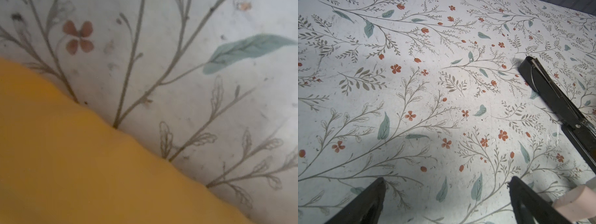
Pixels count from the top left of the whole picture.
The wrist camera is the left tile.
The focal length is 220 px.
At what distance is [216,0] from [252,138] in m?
0.05

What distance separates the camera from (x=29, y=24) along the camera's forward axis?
0.10m

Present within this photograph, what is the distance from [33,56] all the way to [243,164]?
89mm

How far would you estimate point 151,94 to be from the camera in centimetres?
8.8

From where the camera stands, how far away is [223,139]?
3.27 inches

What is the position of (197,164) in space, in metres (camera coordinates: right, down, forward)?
(0.020, 0.020, 0.087)

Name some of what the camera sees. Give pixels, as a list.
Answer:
- tray wall [103, 209]

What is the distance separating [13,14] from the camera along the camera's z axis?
96 millimetres

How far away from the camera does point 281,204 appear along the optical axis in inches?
3.16

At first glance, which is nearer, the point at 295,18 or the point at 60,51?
the point at 295,18

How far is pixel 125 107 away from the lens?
91mm

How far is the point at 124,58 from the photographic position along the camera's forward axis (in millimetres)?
88

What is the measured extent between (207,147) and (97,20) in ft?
0.20

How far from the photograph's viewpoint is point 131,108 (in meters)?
0.09

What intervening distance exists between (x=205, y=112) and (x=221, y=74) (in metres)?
0.01

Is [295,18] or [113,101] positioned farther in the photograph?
[113,101]

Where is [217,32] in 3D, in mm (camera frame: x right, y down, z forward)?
(25, -27, 78)
